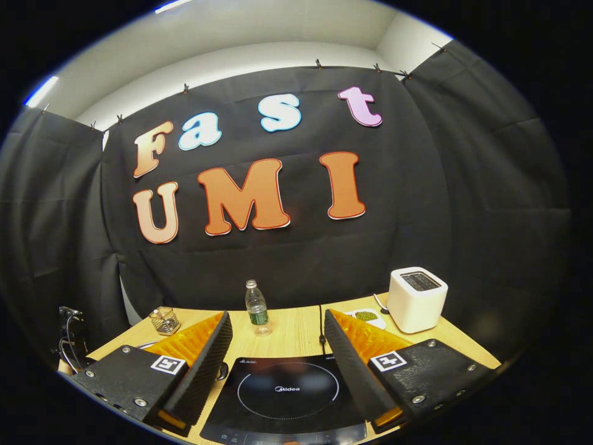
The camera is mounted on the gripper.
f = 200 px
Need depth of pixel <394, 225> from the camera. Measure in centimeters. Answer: About 72.5 cm.
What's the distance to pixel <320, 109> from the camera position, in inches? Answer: About 28.4 in.
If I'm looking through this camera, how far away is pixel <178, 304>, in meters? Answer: About 0.753 m.
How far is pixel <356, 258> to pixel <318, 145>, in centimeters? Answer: About 51.8 cm.
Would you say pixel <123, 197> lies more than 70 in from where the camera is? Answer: No.
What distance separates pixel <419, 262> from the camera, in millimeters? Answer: About 724 mm.
